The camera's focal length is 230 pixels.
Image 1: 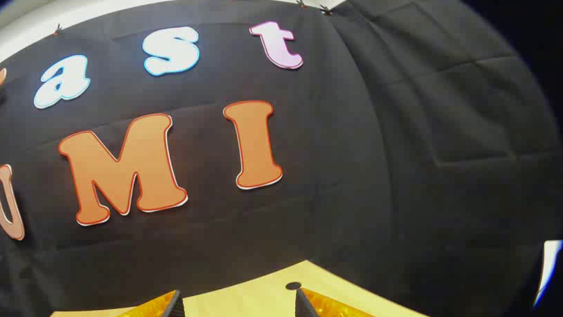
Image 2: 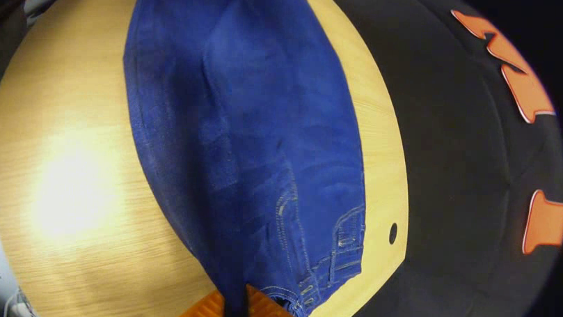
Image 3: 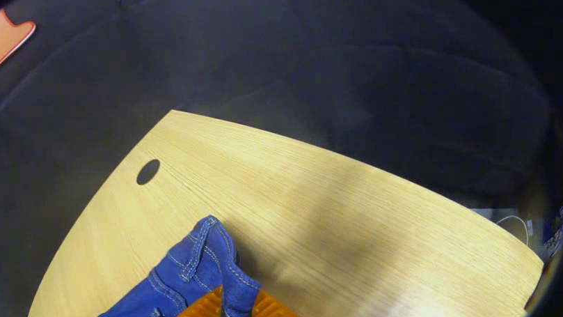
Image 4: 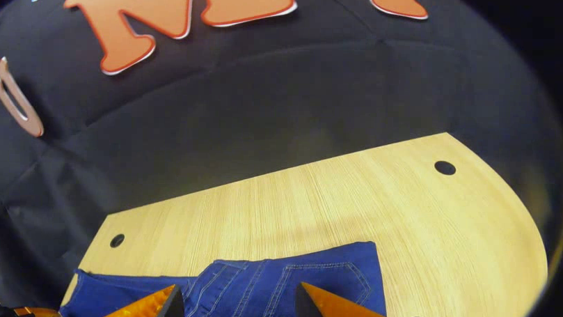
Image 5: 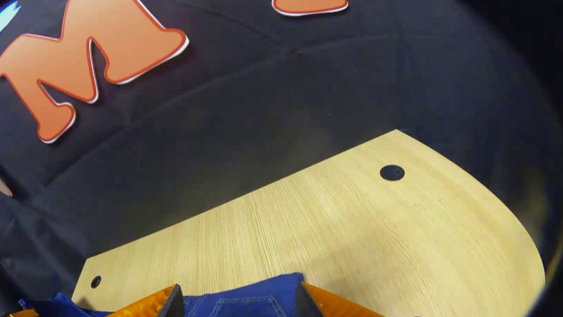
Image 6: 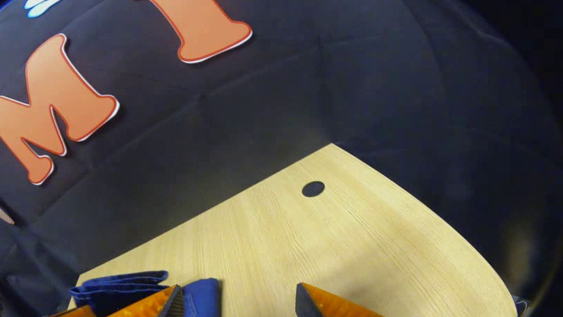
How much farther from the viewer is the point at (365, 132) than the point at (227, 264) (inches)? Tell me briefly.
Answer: Roughly 7.9 inches.
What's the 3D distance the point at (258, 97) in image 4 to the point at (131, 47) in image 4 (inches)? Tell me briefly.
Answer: About 10.6 inches apart.
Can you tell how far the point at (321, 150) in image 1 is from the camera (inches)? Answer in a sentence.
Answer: I'd estimate 31.1 inches.
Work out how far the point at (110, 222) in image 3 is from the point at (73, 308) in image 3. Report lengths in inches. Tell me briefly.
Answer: ~8.5 inches
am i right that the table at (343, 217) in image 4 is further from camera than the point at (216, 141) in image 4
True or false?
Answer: false
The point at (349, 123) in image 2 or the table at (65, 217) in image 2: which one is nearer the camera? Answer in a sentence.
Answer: The table at (65, 217) in image 2 is closer to the camera.
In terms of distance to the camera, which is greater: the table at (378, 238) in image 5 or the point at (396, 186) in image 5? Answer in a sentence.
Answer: The point at (396, 186) in image 5 is more distant.
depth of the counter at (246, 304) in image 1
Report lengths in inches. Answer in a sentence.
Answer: It's about 19.3 inches away.
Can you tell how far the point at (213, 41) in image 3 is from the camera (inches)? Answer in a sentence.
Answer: That's 15.9 inches.
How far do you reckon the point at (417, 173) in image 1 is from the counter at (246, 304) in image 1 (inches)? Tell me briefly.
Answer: Around 29.7 inches.
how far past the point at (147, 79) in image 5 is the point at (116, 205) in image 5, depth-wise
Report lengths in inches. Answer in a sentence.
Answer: It's 4.3 inches farther away.
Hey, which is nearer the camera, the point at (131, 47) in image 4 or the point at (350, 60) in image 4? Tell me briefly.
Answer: Should be the point at (131, 47) in image 4.
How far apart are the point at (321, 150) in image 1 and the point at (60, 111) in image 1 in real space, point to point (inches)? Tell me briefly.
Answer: Estimated: 34.4 inches.
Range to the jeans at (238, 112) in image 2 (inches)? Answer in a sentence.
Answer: That's 7.3 inches.
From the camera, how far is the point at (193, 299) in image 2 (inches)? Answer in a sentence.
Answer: The camera is 5.2 inches from the point at (193, 299) in image 2.
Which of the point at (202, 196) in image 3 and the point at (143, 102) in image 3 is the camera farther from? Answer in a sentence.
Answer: The point at (143, 102) in image 3, it's more distant.
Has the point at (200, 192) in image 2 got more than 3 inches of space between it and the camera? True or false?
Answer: true
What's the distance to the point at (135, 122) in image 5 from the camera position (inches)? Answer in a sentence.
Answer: I'd estimate 13.4 inches.
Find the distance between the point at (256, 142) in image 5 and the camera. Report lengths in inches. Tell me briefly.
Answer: 17.8 inches.
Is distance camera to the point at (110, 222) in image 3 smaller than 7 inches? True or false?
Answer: false
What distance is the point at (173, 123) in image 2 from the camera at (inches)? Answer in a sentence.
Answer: Its depth is about 5.7 inches.
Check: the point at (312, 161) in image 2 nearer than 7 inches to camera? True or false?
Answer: false
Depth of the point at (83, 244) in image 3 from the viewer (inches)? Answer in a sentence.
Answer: I'd say 9.8 inches.
